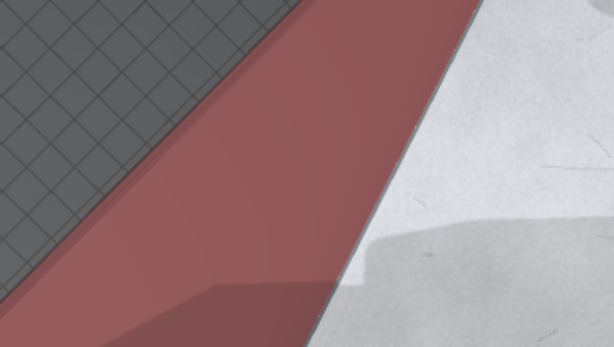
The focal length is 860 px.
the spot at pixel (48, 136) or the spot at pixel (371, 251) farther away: the spot at pixel (48, 136)
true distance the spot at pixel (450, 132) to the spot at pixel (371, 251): 2.8 centimetres
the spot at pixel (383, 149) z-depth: 17.2 centimetres
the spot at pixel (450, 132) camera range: 17.2 centimetres
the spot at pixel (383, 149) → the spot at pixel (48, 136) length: 69.1 centimetres
